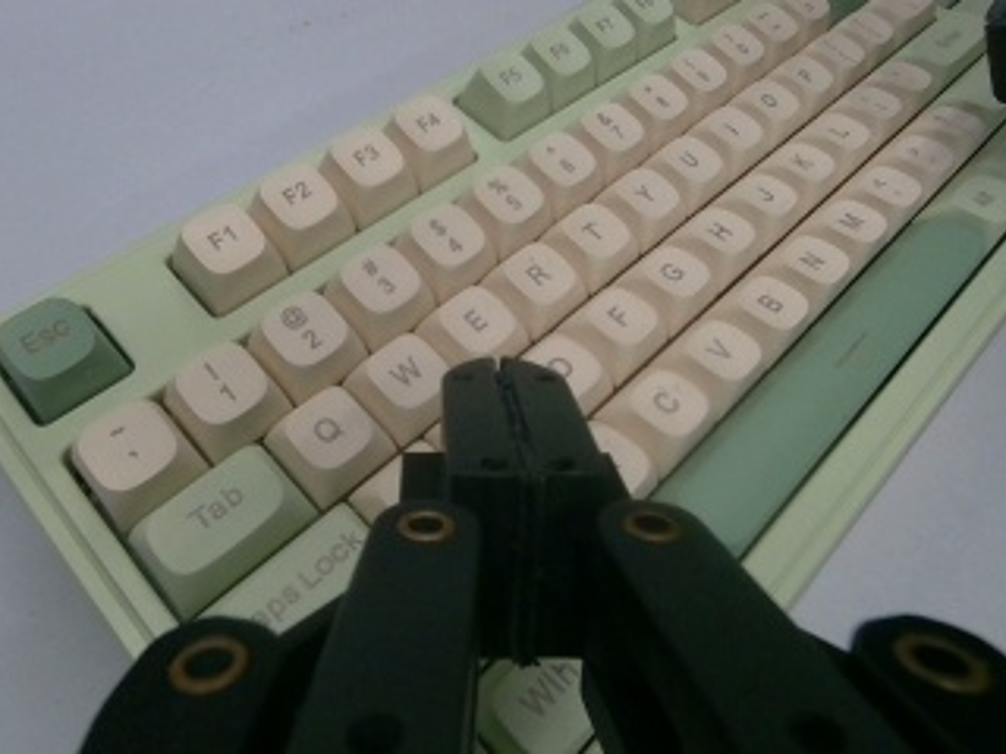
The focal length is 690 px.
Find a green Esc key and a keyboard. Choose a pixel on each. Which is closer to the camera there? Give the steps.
Green Esc key: at (61, 359), depth ≈ 12.2 cm
Keyboard: at (718, 205), depth ≈ 16.5 cm
Depths: 12.2 < 16.5
Answer: green Esc key
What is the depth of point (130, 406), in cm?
11.9
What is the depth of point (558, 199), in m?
0.158
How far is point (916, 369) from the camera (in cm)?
14.6
